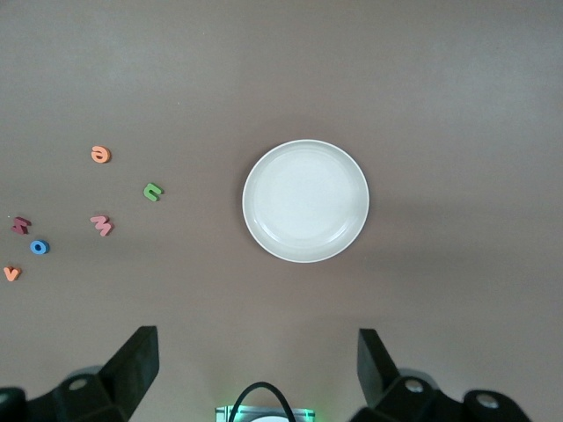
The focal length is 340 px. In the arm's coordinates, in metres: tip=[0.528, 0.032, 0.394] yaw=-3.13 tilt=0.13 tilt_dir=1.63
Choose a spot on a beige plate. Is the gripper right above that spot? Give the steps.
Beige plate: at (305, 200)
Where the gripper would land: (272, 190)
Gap right in the image ~ 0.054 m
Gap up in the image ~ -0.018 m
Image right, in the arm's axes = (cos(yaw), sin(yaw)) = (cos(-3.13), sin(-3.13)) = (-1.000, -0.012)
Image up, in the arm's axes = (-sin(yaw), cos(yaw)) = (0.012, -1.000)
Move = gap right * image right + gap up * image up = 0.054 * (-1.000, -0.012) + (-0.018) * (0.012, -1.000) = (-0.054, 0.017) m
Goal = tip + move = (0.528, 0.032) + (-0.054, 0.017) = (0.474, 0.049) m
Length of the move = sqrt((-0.054)**2 + 0.017**2) = 0.057 m
Lined up (within 0.02 m)? 0.057 >= 0.02, so no
